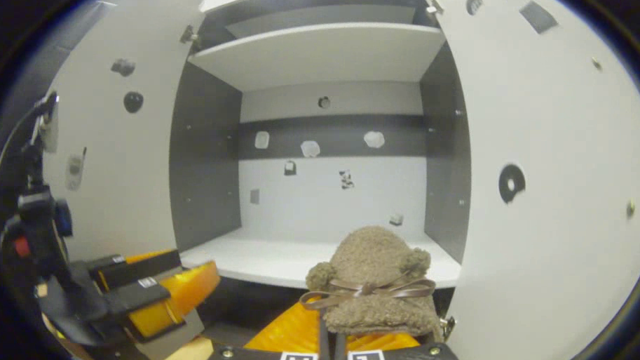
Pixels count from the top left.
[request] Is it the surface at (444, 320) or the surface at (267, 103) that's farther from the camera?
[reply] The surface at (267, 103).
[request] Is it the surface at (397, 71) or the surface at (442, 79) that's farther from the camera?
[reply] The surface at (397, 71).
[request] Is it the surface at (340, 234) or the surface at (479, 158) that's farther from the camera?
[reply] The surface at (340, 234).
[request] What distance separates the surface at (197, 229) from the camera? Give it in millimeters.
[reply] About 415 mm.
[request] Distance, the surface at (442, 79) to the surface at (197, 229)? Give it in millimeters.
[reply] About 596 mm.
